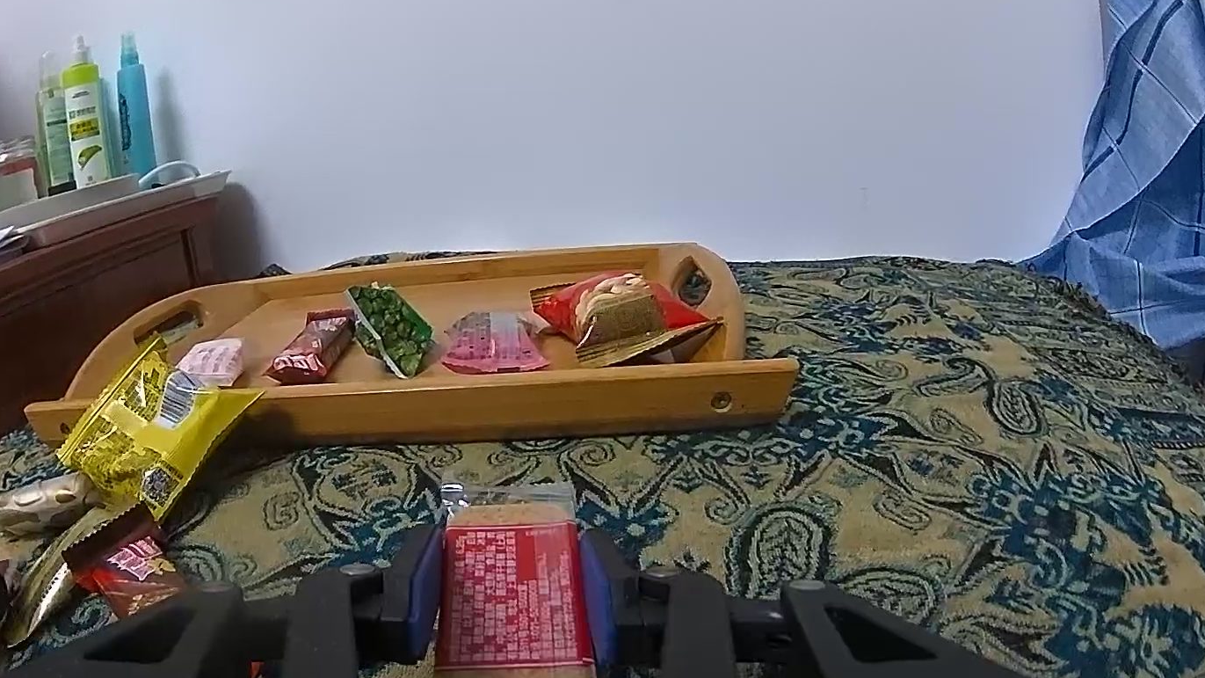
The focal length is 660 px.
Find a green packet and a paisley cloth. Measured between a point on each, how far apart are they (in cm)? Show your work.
Green packet: at (395, 334), depth ≈ 31.0 cm
Paisley cloth: at (981, 457), depth ≈ 20.4 cm
Difference in the image plane ≈ 24.1 cm
Depth difference = 31.0 - 20.4 = 10.6 cm
Total distance = √(difference in the image plane² + depth difference²) = √(24.1² + 10.6²) = 26.3 cm
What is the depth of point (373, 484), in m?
0.237
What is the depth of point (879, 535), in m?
0.178
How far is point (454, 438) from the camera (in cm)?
26.2
